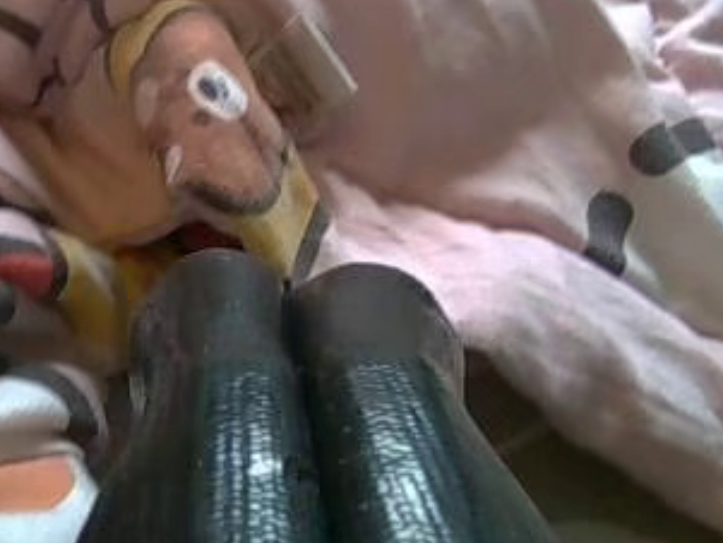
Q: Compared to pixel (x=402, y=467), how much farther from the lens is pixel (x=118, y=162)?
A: 15.2 centimeters.
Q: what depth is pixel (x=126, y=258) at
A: Roughly 21.7 centimeters.
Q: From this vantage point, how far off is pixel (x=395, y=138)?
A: 22.4 centimeters, roughly.
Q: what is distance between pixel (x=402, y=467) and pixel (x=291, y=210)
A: Roughly 13.6 centimeters.
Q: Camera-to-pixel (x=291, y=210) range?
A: Depth: 19.6 centimeters.
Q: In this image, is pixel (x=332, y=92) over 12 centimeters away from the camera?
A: Yes
